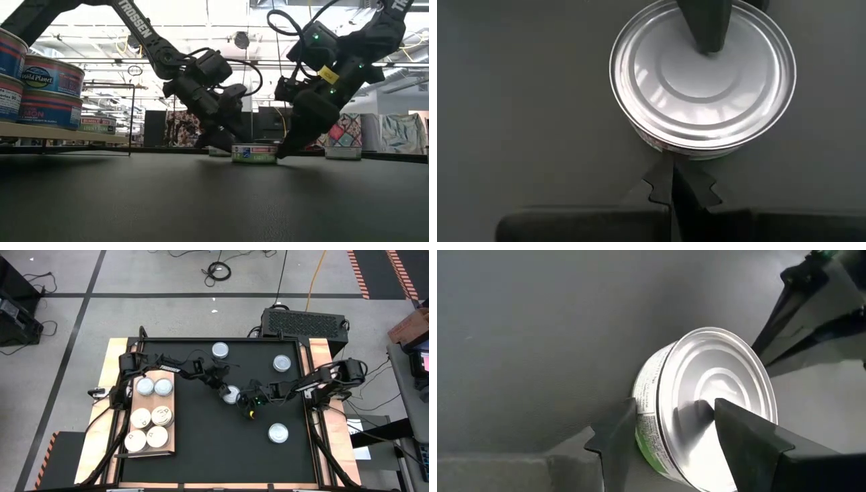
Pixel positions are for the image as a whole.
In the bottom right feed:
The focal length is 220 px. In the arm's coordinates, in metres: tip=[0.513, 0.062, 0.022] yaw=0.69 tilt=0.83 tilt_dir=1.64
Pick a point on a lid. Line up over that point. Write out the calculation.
Lid: pixel (718, 384)
Going straight down, the gripper lands at: (673, 411)
Offset right in the image ≈ 0.021 m
Offset up in the image ≈ 0.014 m
Image right, in the arm's axes = (cos(yaw), sin(yaw)) = (cos(0.69), sin(0.69)) = (0.771, 0.637)
Image up, in the arm's axes = (-sin(yaw), cos(yaw)) = (-0.637, 0.771)
Move = offset right × image right + offset up × image up = 0.021 × (0.771, 0.637) + 0.014 × (-0.637, 0.771) = (0.007, 0.024) m
Target = tip + move = (0.513, 0.062) + (0.007, 0.024) = (0.520, 0.086) m
Length of the move = √(0.007² + 0.024²) = 0.025 m
Lined up before moving (within 0.02 m)? 0.025 ≥ 0.02, so no
